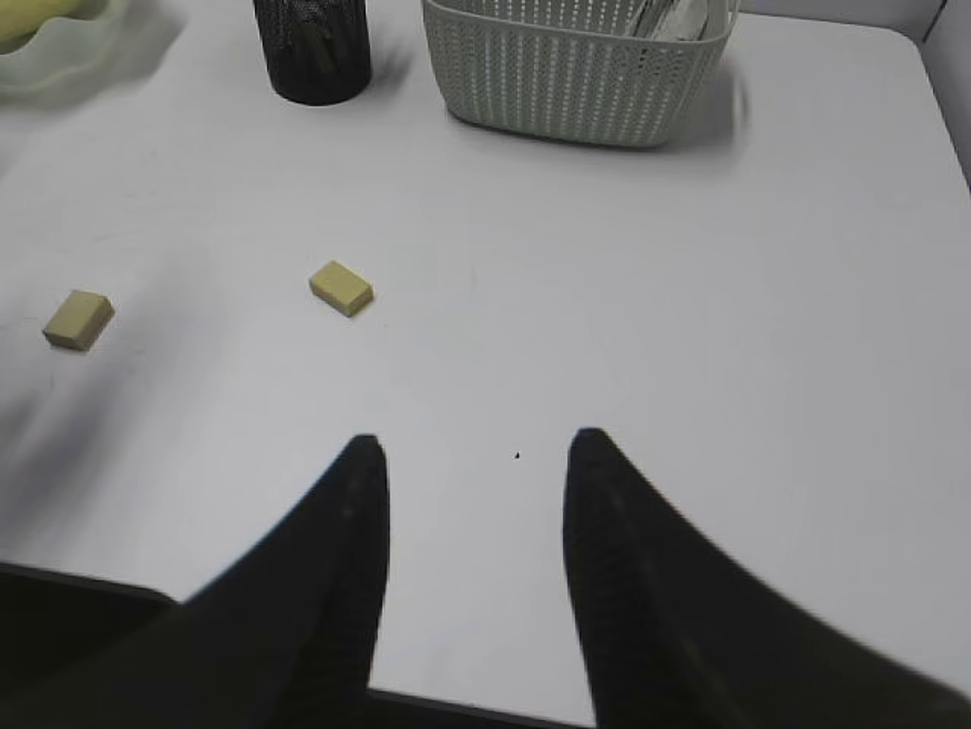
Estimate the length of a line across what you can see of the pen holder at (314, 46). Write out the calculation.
Real span ≈ 7.2 cm
Edges: (264, 53), (369, 53)
Apparent span = 369 - 264 = 105 px
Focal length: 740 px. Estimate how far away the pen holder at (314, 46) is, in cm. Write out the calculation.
Distance = focal length × real span / apparent span = 740 × 7.2 / 105 = 50.7 cm
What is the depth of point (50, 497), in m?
0.35
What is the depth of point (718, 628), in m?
0.07
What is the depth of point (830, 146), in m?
0.51
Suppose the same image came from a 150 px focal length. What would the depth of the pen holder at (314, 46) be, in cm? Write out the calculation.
Distance = focal length × real span / apparent span = 150 × 7.2 / 105 = 10.3 cm
